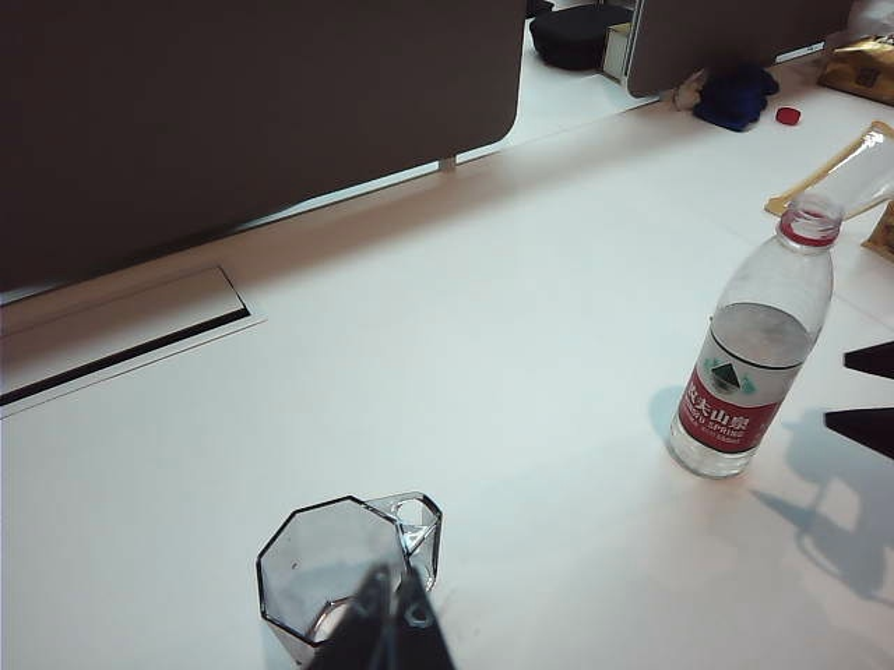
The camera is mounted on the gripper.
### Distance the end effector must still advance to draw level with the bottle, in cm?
28.0 centimetres.

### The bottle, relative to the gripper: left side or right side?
Right.

